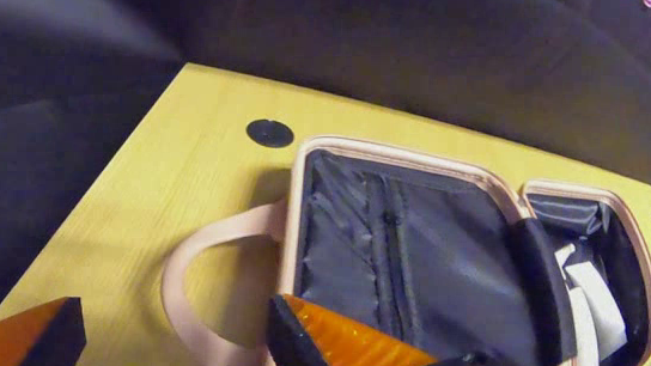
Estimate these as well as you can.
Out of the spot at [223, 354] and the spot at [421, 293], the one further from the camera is the spot at [421, 293].
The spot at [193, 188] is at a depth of 33.5 cm.
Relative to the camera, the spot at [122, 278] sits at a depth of 24.1 cm.
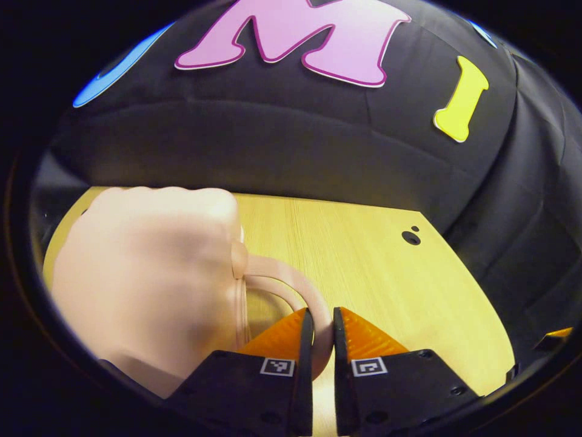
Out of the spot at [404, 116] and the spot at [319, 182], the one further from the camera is the spot at [319, 182].
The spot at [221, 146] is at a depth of 33.8 cm.
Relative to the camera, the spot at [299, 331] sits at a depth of 9.7 cm.
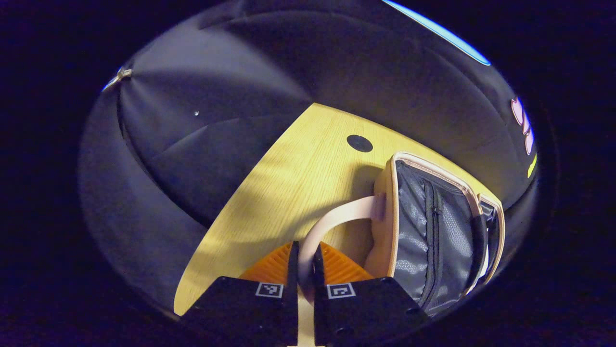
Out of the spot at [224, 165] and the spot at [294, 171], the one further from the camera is the spot at [224, 165].
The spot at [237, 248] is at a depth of 13.6 cm.
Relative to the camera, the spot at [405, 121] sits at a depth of 30.7 cm.
